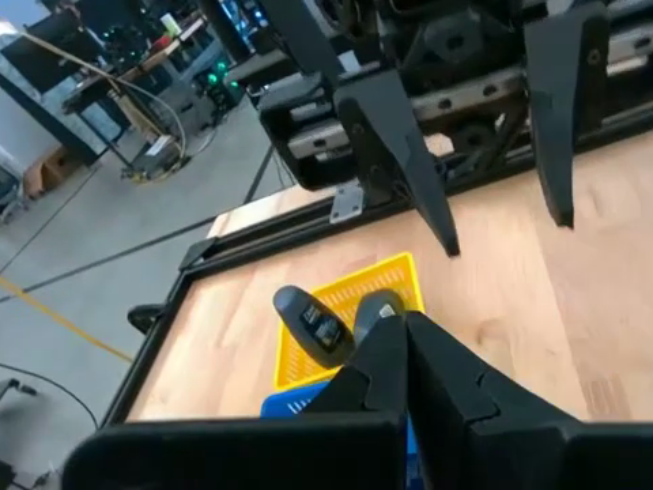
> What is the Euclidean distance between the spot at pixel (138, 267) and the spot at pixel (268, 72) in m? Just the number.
2.51
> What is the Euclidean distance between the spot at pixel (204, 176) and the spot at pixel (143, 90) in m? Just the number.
1.38
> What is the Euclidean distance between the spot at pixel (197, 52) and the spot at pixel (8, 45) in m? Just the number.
1.68
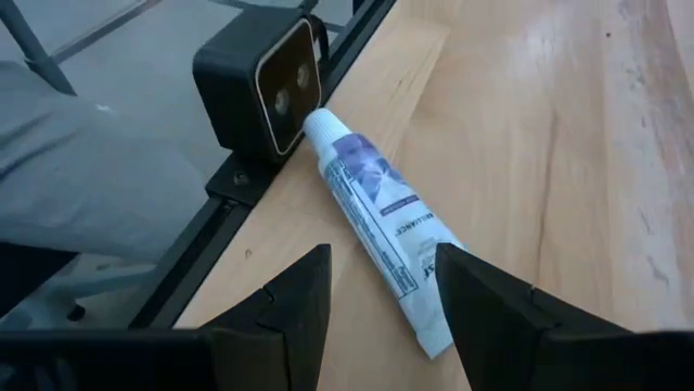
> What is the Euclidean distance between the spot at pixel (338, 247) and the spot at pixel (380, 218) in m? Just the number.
0.02
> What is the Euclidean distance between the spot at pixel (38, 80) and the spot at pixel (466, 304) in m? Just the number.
0.54
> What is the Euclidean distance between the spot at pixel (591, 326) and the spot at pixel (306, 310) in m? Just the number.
0.05
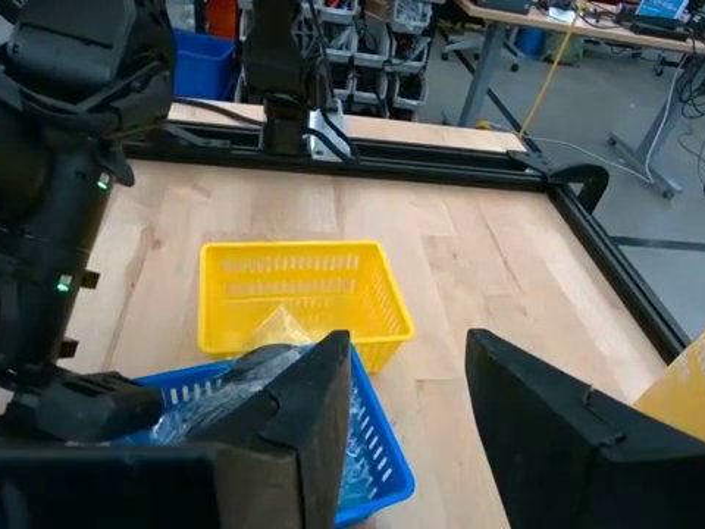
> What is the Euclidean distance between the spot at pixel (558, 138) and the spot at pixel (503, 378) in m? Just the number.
3.37
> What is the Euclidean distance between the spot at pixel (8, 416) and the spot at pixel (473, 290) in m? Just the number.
0.39
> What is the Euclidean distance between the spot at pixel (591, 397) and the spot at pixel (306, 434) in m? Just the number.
0.04
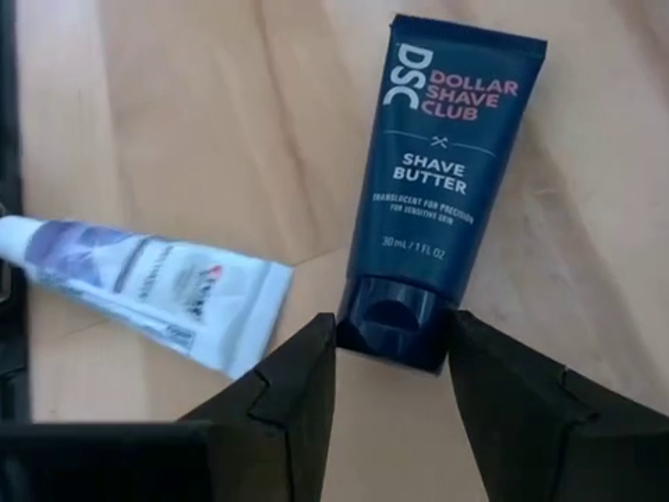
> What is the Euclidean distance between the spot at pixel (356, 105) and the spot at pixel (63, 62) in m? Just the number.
0.13
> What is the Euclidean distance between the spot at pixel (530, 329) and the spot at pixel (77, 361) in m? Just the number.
0.14
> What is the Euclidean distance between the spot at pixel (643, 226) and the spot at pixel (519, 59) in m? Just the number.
0.06
